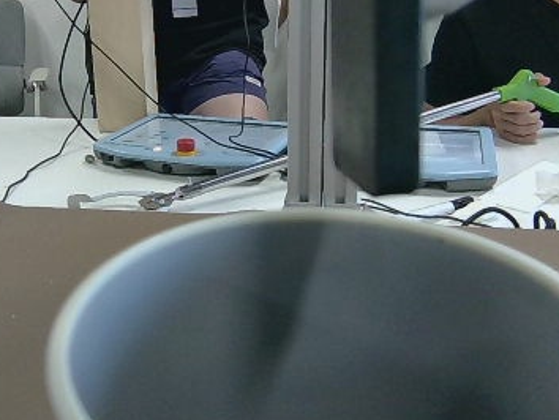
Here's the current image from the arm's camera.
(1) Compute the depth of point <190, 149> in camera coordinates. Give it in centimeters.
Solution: Around 108.7 cm
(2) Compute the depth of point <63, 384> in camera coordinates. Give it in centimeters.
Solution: Around 10.4 cm
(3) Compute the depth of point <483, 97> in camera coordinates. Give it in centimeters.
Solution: Around 119.6 cm
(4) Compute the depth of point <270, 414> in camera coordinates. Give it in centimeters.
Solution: Around 15.3 cm
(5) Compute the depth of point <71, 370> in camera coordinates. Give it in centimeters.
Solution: Around 10.9 cm
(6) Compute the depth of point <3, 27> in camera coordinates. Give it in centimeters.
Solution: Around 244.5 cm
